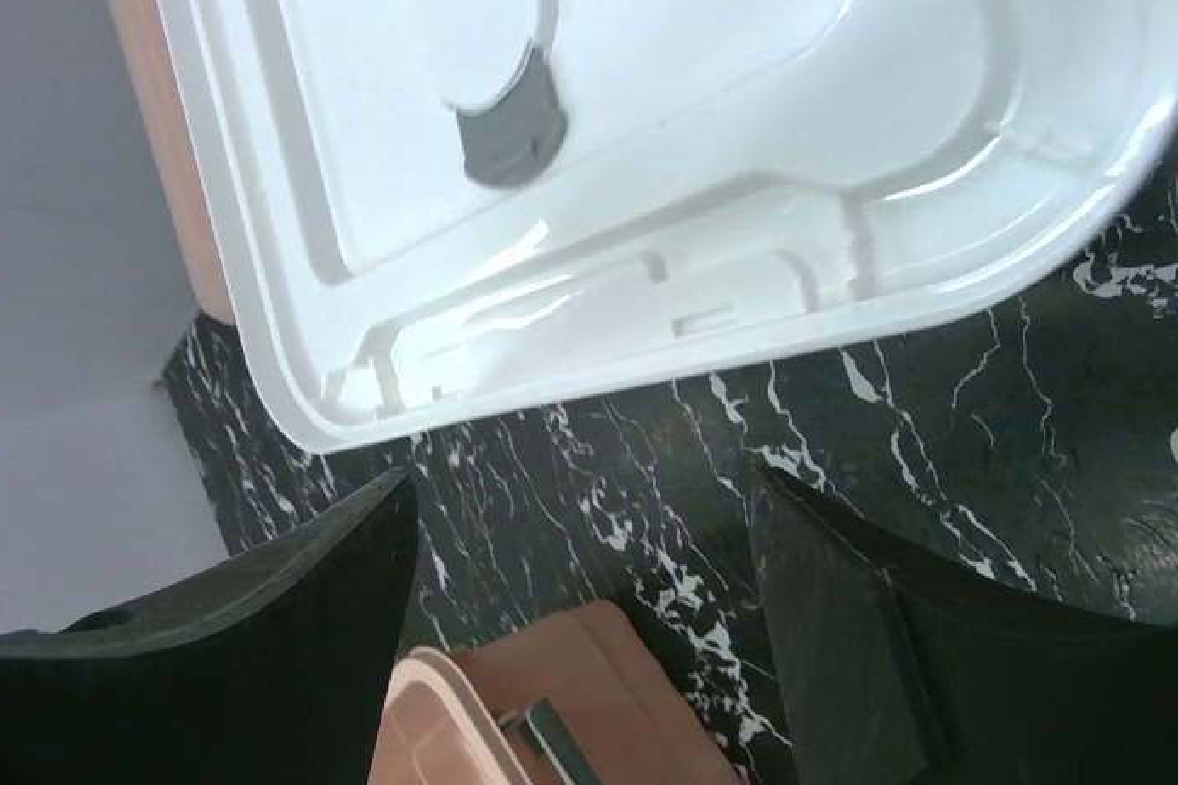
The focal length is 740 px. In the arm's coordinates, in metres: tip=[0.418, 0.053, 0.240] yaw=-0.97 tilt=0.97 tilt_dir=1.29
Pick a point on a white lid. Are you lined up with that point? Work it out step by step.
White lid: at (860, 138)
Spot straight below the gripper: (937, 357)
Gap right in the image ≈ 0.055 m, after correcting for the viewing angle (in raw pixels, the point is left of the landing spot)
Gap up in the image ≈ 0.061 m
Image right, in the arm's axes = (cos(yaw), sin(yaw)) = (cos(-0.97), sin(-0.97)) = (0.565, -0.825)
Image up, in the arm's axes = (-sin(yaw), cos(yaw)) = (0.825, 0.565)
Move = gap right * image right + gap up * image up = 0.055 * (0.565, -0.825) + 0.061 * (0.825, 0.565) = (0.081, -0.011) m
New position = tip + move = (0.418, 0.053) + (0.081, -0.011) = (0.499, 0.042) m
Length of the move = sqrt(0.081^2 + (-0.011)^2) = 0.082 m
Lined up (within 0.02 m)? 0.082 >= 0.02, so no
